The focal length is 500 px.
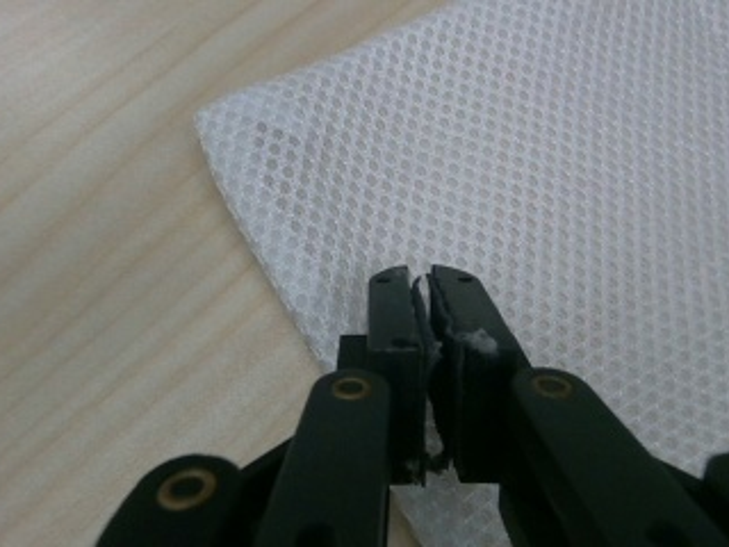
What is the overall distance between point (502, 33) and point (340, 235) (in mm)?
85

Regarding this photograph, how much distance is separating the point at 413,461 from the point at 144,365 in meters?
0.069

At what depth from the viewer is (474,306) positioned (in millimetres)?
86

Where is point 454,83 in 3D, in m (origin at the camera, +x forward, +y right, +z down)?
(0.146, 0.027, -0.057)

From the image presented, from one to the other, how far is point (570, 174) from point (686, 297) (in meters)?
0.046

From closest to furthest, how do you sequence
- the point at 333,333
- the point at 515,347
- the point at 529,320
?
the point at 515,347 → the point at 333,333 → the point at 529,320

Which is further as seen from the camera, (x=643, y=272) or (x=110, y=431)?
(x=643, y=272)

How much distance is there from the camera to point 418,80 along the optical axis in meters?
0.145

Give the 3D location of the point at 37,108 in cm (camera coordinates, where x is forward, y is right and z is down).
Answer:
(13.5, -8.8, -4.5)

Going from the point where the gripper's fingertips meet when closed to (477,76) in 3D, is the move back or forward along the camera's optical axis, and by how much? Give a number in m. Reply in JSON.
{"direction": "forward", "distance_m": 0.034}

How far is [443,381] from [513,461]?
1.7 centimetres

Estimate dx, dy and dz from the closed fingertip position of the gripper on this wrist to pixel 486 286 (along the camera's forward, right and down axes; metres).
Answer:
(0.011, 0.018, -0.004)

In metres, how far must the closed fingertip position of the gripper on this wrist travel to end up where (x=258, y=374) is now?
0.041

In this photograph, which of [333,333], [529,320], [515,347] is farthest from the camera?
[529,320]

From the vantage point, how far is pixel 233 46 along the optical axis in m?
0.143

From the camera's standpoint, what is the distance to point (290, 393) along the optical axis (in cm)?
11.4

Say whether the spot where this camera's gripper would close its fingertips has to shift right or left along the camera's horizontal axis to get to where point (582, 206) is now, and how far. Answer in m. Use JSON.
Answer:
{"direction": "right", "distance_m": 0.048}

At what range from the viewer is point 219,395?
112mm

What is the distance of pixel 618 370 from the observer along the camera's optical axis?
124 mm

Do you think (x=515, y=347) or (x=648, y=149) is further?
(x=648, y=149)

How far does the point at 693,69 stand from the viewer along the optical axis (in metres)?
0.154

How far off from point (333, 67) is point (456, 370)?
10.2 centimetres

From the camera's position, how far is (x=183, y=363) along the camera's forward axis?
11.4cm

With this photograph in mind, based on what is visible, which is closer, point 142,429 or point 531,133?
point 142,429

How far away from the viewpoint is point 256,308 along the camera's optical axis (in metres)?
0.120

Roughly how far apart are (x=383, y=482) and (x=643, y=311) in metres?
0.105

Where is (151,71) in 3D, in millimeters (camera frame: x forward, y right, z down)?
(140, -60, -57)
